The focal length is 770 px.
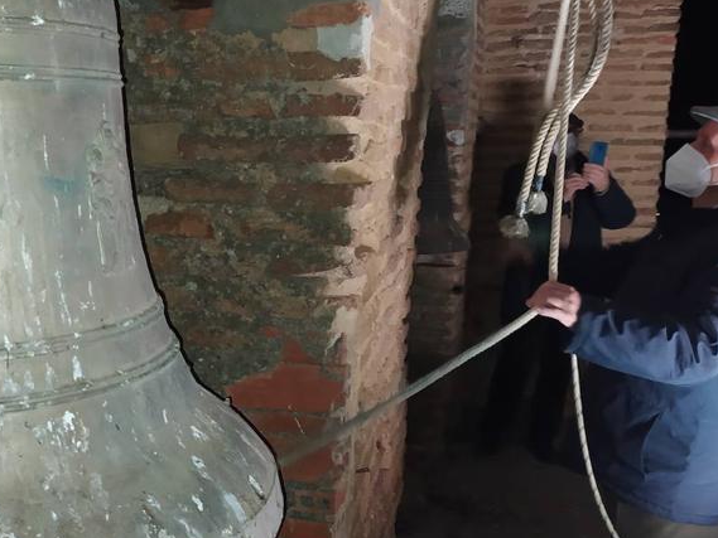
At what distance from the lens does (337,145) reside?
191cm

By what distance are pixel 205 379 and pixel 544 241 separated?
10.2 ft

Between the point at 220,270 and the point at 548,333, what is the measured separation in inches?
138

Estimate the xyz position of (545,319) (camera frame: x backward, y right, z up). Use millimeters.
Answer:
(-5107, 1177, -326)

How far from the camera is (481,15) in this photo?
5.14m

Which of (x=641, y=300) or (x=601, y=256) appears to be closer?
(x=641, y=300)

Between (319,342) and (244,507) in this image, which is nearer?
(244,507)

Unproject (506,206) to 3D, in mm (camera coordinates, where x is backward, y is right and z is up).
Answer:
(-4951, 901, 388)

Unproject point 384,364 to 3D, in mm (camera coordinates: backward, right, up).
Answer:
(-2651, 82, -328)

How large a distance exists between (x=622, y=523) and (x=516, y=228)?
3.80 feet

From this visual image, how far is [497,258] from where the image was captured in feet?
18.2

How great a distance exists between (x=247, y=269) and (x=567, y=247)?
9.85 feet

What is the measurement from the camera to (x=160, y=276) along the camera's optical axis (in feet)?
6.77

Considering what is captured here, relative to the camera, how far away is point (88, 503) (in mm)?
812

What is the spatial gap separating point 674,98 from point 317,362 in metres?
9.56

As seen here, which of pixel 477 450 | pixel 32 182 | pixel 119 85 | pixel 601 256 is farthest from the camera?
pixel 477 450

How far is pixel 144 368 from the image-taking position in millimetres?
985

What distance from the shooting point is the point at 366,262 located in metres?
2.15

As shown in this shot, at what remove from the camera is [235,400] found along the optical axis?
2077mm

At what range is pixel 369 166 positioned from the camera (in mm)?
2036

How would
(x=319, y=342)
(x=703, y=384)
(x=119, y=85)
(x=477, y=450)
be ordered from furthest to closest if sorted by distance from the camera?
(x=477, y=450), (x=703, y=384), (x=319, y=342), (x=119, y=85)

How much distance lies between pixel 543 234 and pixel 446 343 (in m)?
0.90

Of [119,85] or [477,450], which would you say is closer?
[119,85]
